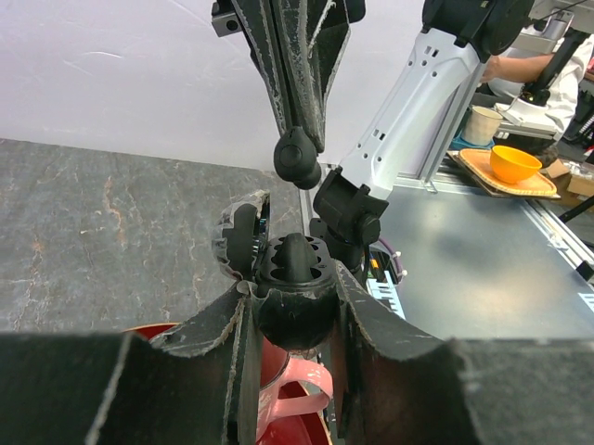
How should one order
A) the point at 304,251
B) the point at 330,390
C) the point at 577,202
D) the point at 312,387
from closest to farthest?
the point at 304,251
the point at 330,390
the point at 312,387
the point at 577,202

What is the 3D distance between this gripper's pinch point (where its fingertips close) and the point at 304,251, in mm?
37

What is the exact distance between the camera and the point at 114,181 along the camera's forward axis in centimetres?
61.8

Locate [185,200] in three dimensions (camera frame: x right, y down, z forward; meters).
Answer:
(-0.198, -0.039, 0.613)

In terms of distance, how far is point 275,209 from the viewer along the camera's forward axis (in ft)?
2.10

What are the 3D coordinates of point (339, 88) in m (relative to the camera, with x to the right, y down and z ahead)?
(0.072, -0.263, 0.706)

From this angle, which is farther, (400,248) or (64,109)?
(64,109)

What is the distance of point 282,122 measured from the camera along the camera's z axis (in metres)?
0.14

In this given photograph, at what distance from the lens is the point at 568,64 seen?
47.96 inches

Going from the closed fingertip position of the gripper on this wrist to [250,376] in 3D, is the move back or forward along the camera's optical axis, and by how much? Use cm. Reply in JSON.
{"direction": "back", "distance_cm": 6.3}

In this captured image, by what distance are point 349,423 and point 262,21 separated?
133mm

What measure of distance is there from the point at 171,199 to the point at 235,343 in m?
0.57

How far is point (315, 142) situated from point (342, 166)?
1.055 feet

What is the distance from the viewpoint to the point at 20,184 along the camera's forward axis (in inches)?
22.30

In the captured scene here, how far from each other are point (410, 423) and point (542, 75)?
1507 millimetres

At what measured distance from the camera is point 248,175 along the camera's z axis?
0.71m

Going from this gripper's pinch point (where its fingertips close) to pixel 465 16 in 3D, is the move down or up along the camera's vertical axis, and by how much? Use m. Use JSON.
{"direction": "up", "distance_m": 0.235}

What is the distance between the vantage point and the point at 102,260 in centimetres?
48.1

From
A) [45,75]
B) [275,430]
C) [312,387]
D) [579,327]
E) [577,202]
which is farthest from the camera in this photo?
[577,202]

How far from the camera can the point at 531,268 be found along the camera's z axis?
25.34 inches

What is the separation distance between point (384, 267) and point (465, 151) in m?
0.50

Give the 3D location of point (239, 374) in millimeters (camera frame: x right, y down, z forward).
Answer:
(-13, 30, 73)

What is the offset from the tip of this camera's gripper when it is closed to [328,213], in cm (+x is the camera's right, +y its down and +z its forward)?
(3.5, -3.1, 32.0)

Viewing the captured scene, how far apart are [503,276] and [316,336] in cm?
61.3

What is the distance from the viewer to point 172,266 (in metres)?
0.49

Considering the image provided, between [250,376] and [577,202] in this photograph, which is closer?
[250,376]

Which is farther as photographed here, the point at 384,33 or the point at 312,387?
the point at 384,33
